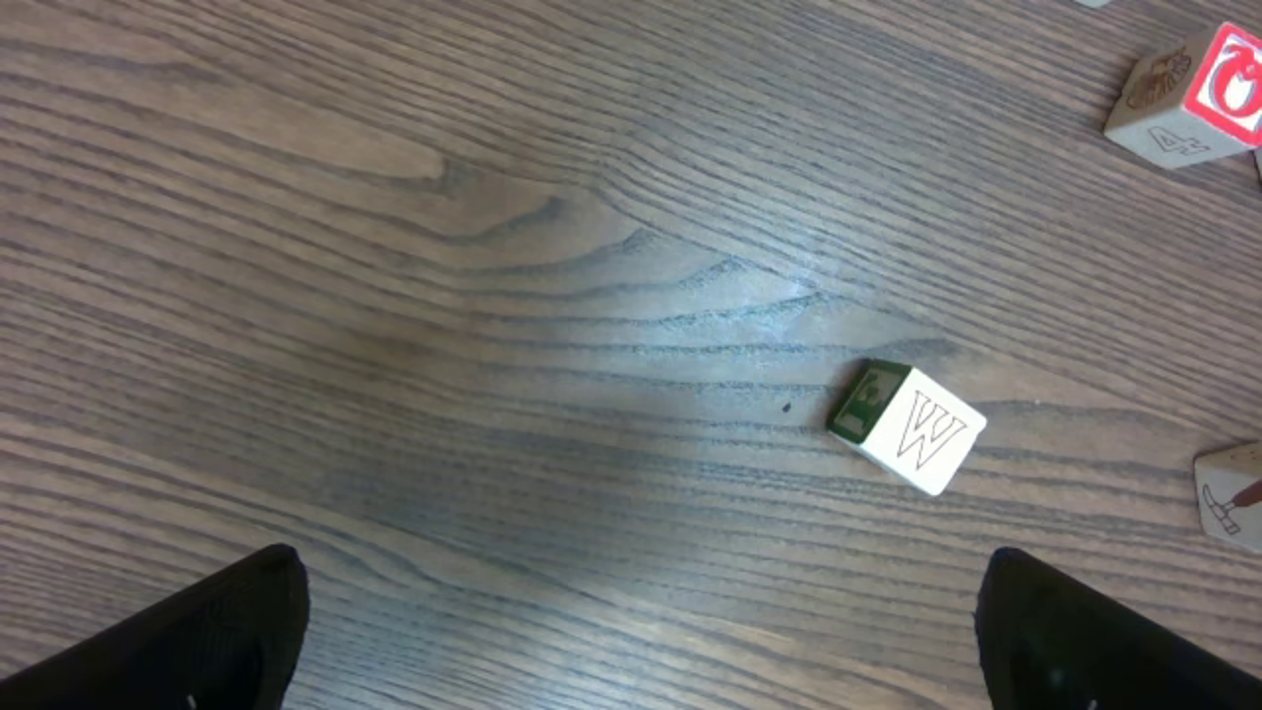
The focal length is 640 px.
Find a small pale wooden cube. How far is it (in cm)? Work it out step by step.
Position in the image: (904, 423)
Opposite edges: (853, 388), (964, 460)
Size in the image = √((964 − 853)² + (460 − 388)²) = 132 px
Actual size ≈ 4.0 cm
Depth = focal length × actual size ÷ size in the image = 640 × 4.0 ÷ 132 = 19.4 cm
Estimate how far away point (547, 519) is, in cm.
21.7
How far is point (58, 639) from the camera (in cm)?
20.4
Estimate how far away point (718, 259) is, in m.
0.217
